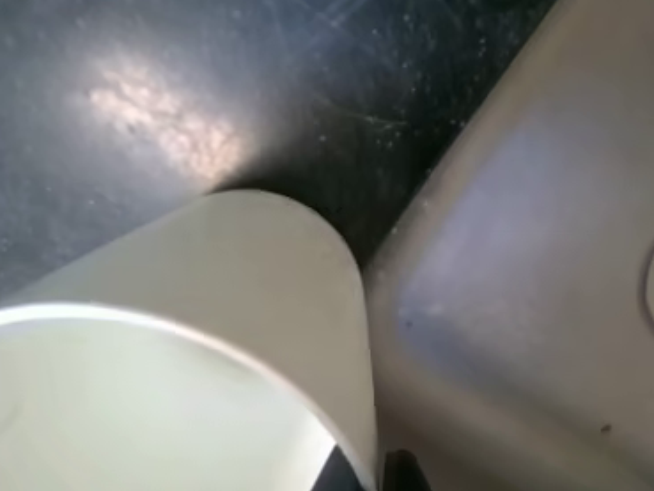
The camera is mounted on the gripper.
> Which is closer to the camera if you compare the cup at 144,394 and the point at 199,321?
The point at 199,321 is in front.
> am i right that the point at 46,162 is further from camera than the point at 197,224
(yes/no)
Yes.
> Tell me how far it is between the cup at 144,394 and the point at 257,217.
Somewhere around 5.0 cm.
> Find the depth of the point at 257,217.
13.4 cm or so.
> Report the point-to-point distance between the point at 46,162 and the point at 199,321.
approx 11.1 cm
> i need the depth for the point at 192,413
About 14.2 cm.
> Depth of the point at 461,68 from the viewer?
Roughly 13.9 cm from the viewpoint.
